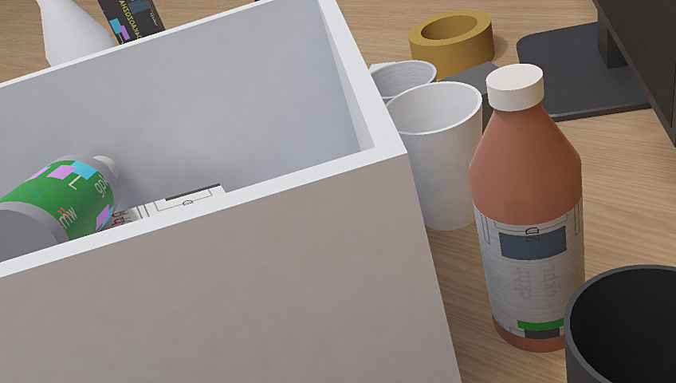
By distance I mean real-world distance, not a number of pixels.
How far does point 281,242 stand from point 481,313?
0.238 metres

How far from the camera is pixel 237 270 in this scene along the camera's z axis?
0.273 meters

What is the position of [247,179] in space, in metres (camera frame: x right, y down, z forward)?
(-0.090, -0.012, 0.582)

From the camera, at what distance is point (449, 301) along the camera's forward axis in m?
0.468

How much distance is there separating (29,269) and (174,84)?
0.292m

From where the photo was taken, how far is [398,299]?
0.978 ft

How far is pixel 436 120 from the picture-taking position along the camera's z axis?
54.2 centimetres

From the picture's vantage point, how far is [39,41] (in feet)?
5.142

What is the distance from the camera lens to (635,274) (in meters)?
0.309

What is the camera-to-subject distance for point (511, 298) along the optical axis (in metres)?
0.386

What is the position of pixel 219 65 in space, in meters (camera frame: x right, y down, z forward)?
(-0.104, -0.111, 0.514)

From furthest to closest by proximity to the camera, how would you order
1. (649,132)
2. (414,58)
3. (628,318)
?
(414,58)
(649,132)
(628,318)

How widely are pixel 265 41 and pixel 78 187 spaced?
0.649ft

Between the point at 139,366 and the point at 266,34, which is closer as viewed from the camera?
the point at 139,366

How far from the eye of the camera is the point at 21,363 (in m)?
0.287

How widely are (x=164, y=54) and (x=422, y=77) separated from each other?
27.8 centimetres

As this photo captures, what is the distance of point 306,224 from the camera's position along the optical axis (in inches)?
10.39

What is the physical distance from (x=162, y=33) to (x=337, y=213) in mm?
314

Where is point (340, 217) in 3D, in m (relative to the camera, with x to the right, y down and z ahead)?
(0.001, 0.012, 0.264)

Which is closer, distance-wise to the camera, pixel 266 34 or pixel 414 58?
pixel 266 34

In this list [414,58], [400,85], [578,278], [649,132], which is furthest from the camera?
[414,58]

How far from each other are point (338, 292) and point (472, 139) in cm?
23.7

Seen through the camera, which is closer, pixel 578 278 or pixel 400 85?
pixel 578 278
